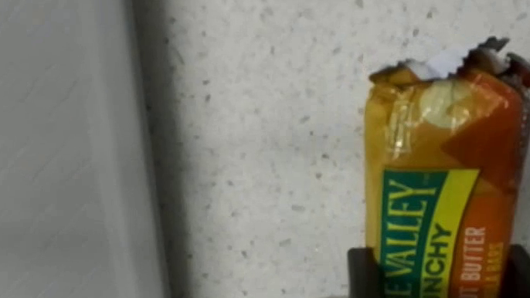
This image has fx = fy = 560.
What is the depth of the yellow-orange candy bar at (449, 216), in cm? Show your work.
Physical size ≈ 3.8 cm
Endpoints: (365, 206), (512, 225)
Apparent size = √((512 - 365)² + (225 - 206)²) = 148 px
Distance = focal length × physical size / apparent size = 560 × 3.8 / 148 = 14.4 cm
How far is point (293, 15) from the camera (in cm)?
16.5
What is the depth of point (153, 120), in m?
0.18
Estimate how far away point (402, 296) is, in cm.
15.2
